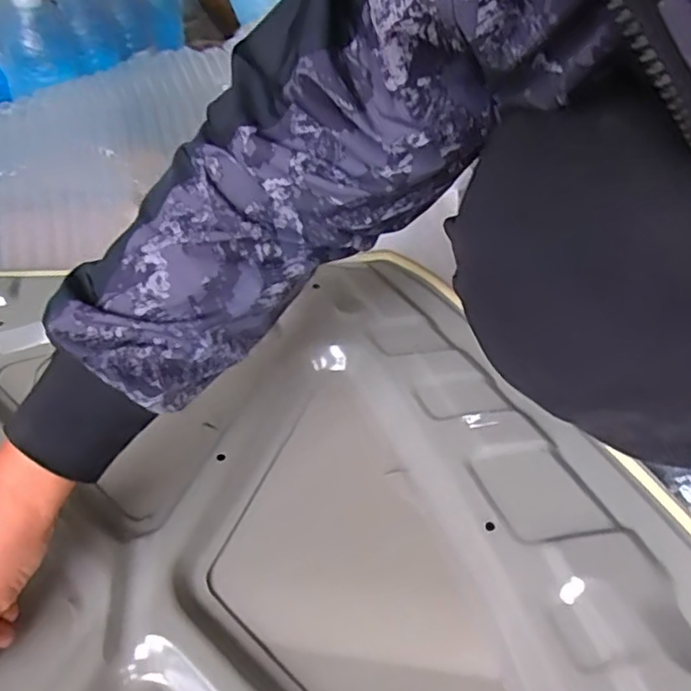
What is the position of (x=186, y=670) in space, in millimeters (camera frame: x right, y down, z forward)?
(-103, 210, 424)

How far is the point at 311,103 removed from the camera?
268 millimetres

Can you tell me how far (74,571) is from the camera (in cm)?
46.5

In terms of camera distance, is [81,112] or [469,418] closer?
[469,418]

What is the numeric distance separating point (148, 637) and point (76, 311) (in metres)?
0.223

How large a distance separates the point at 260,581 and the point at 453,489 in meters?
0.159

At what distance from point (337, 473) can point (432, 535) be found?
3.56 inches

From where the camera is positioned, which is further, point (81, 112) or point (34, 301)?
point (81, 112)

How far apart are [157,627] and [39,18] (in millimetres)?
899

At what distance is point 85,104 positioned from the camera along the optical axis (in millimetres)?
910

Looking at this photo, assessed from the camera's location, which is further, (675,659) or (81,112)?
(81,112)

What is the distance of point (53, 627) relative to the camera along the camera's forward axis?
0.441m

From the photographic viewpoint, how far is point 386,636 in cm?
44.9

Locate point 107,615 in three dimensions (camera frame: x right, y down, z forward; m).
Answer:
(-0.159, 0.180, 0.434)

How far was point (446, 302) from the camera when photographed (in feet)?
2.038

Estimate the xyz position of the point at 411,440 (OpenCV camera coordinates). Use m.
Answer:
(0.054, 0.078, 0.539)

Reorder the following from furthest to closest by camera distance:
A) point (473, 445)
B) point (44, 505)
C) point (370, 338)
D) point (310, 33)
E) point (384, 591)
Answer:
point (370, 338), point (473, 445), point (384, 591), point (44, 505), point (310, 33)

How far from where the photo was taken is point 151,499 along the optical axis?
0.514m

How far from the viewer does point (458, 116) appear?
258mm

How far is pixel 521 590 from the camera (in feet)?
1.462

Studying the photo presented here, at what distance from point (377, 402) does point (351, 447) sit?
47mm

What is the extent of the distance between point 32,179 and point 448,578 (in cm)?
64.4

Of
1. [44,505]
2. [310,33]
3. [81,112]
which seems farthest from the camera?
[81,112]
